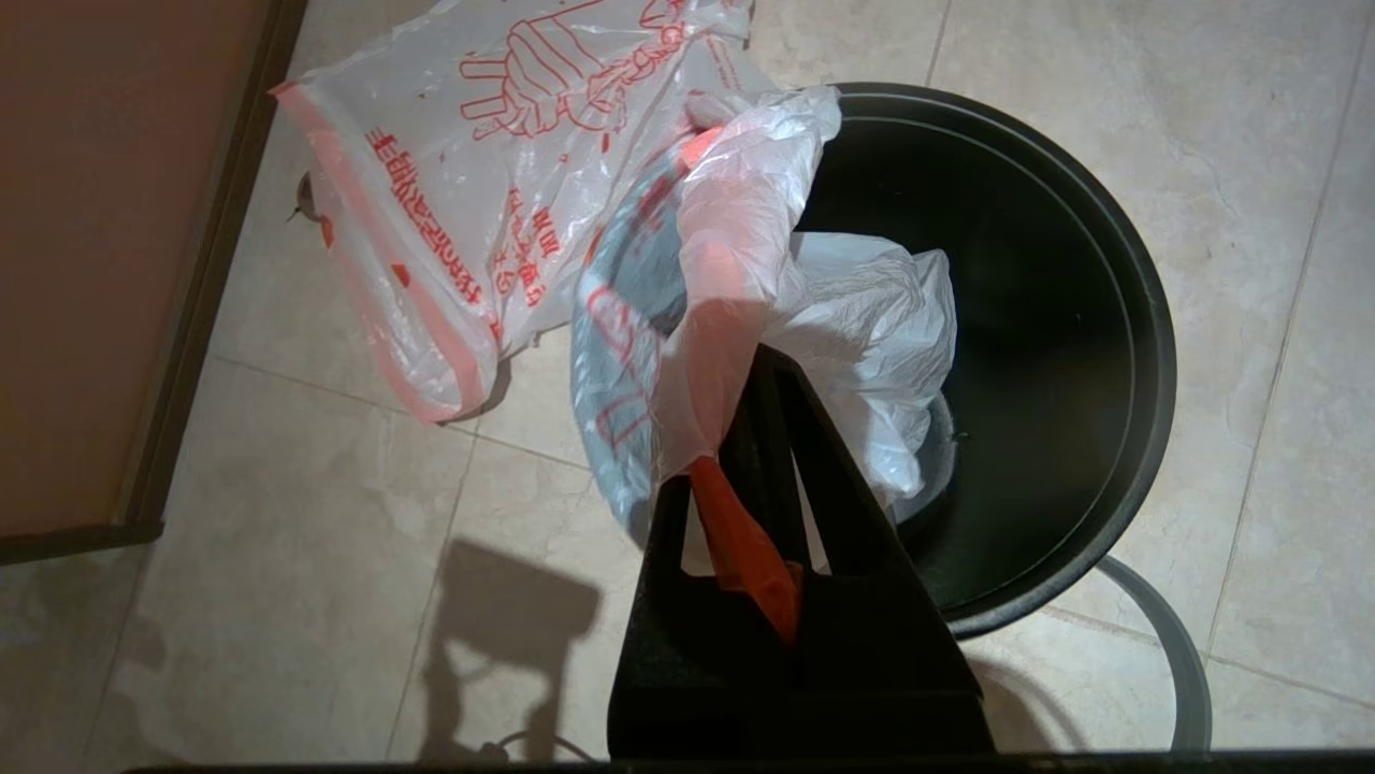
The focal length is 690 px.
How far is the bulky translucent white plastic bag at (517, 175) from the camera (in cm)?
62.0
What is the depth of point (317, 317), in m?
0.65
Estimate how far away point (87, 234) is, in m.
0.55
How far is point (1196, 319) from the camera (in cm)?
51.4
